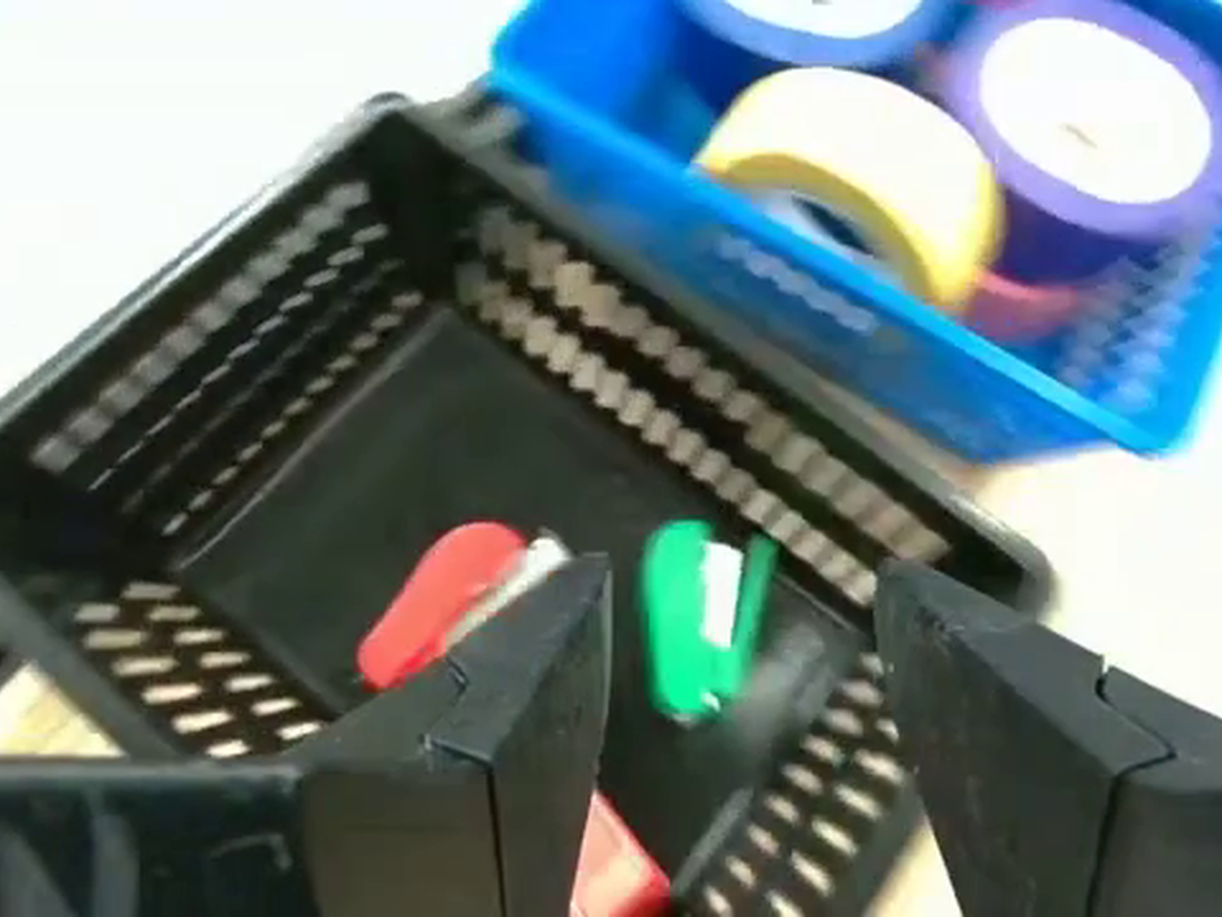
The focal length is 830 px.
With the gripper at the image centre, which of its sides is more likely to bump the yellow tape roll, left or right? -> right
Sweeping your eyes across from the right edge, would the black basket at <400, 368> be seen after or before the midpoint? -> after
